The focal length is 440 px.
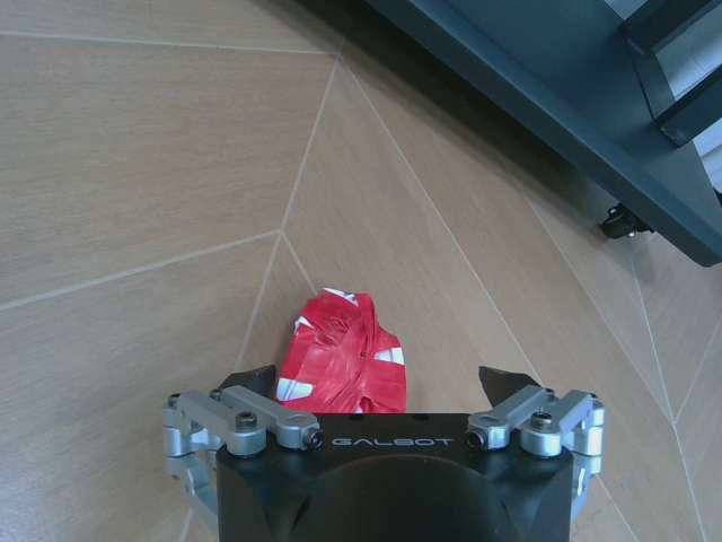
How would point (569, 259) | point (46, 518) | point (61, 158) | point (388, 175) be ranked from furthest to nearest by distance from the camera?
1. point (569, 259)
2. point (388, 175)
3. point (61, 158)
4. point (46, 518)

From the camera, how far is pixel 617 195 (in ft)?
1.32

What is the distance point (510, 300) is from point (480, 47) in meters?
0.20

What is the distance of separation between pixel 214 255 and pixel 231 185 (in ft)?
0.16

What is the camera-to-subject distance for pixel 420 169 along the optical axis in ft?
1.19

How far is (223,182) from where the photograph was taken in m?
0.25

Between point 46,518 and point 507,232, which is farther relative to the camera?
point 507,232

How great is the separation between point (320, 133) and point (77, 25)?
0.15 m

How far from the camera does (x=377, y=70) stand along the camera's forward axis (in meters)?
0.39

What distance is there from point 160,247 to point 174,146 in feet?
0.21

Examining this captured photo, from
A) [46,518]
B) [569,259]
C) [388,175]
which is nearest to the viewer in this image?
[46,518]

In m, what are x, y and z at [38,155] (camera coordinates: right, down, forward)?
(-0.148, -0.055, 0.202)

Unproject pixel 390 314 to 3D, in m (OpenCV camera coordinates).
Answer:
(0.022, 0.026, 0.281)

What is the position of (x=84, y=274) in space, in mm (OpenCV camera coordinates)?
(-120, 0, 192)

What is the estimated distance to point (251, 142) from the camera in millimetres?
276

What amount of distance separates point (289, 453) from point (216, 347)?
10.9 centimetres

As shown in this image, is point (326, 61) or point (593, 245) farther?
point (593, 245)

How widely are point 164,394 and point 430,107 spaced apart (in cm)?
33.9

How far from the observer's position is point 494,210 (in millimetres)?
398

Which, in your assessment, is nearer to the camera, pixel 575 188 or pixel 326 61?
pixel 326 61

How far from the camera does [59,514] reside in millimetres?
157

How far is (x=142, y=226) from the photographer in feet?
0.71

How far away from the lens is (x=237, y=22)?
313 mm
